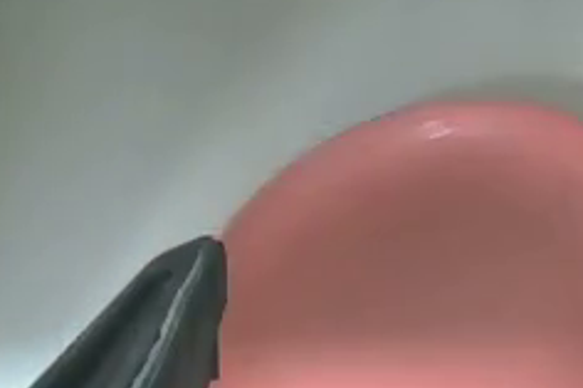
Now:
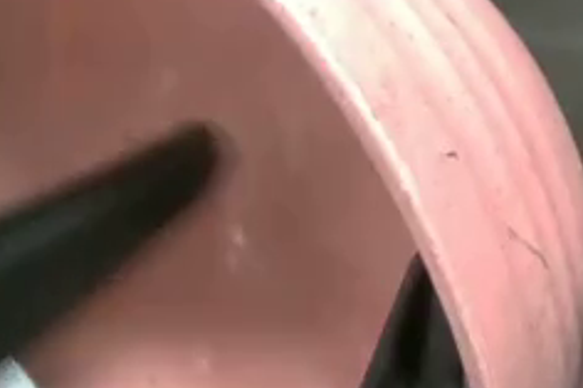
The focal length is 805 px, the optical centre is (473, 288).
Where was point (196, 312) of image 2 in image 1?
out of view
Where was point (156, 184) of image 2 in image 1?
out of view
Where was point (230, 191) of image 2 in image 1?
out of view
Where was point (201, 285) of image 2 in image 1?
out of view
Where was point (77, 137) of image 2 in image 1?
out of view
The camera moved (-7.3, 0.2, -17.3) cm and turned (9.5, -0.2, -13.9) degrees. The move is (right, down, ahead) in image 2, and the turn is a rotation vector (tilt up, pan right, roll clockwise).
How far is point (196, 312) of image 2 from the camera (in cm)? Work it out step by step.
Match in image 1: out of view, so can't triangulate
Depth ≈ 18.9 cm
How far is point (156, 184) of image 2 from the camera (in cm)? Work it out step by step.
Match in image 1: out of view, so can't triangulate
Depth ≈ 16.9 cm
